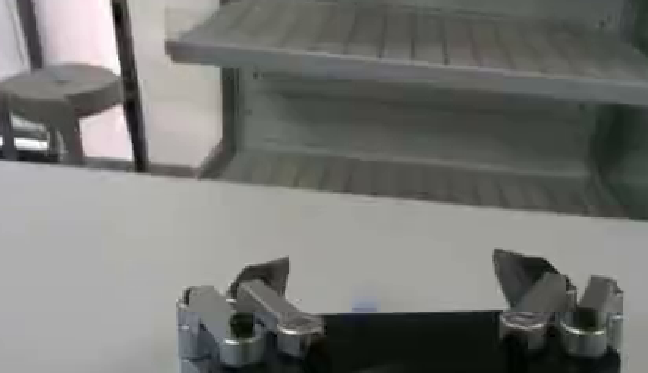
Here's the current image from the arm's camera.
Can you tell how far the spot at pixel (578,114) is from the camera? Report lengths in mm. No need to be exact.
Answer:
1144
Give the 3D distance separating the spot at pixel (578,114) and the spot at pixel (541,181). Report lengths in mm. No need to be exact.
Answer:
181
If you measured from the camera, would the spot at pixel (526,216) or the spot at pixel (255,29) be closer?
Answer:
spot at pixel (526,216)
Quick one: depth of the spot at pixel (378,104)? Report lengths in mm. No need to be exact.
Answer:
1224
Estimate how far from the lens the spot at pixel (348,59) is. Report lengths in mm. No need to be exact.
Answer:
860
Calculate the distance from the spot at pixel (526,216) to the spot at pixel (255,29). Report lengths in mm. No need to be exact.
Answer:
760
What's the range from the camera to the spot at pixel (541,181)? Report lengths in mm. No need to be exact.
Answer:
1210
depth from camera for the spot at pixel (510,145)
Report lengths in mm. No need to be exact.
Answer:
1211
